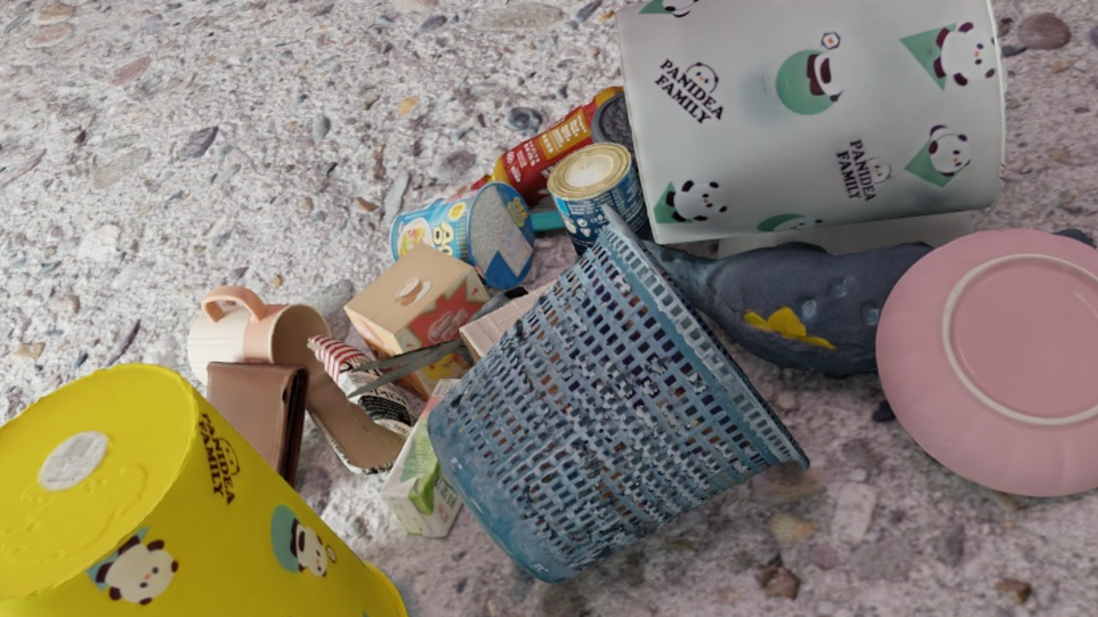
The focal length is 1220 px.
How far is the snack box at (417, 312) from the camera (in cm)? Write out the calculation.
Opposite edges: (373, 353), (474, 268)
Real span: about 11.4 cm
Span in the image = sqrt((474 - 373)^2 + (353 - 268)^2) = 132 px
Distance from the camera = focal length * real span / span in the image = 1220 * 11.4 / 132 = 105.4 cm
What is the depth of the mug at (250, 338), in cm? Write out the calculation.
Opposite edges: (186, 344), (328, 326)
Real span: about 13.0 cm
Span in the image = sqrt((328 - 186)^2 + (344 - 326)^2) = 143 px
Distance from the camera = focal length * real span / span in the image = 1220 * 13.0 / 143 = 110.9 cm
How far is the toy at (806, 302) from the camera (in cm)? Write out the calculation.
Opposite edges: (650, 251), (933, 248)
Real span: about 21.1 cm
Span in the image = sqrt((933 - 650)^2 + (251 - 248)^2) = 283 px
Distance from the camera = focal length * real span / span in the image = 1220 * 21.1 / 283 = 91.0 cm
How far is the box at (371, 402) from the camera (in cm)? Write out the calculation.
Opposite edges: (344, 341), (373, 474)
Real span: about 11.5 cm
Span in the image = sqrt((373 - 344)^2 + (474 - 341)^2) = 136 px
Distance from the camera = focal length * real span / span in the image = 1220 * 11.5 / 136 = 103.2 cm
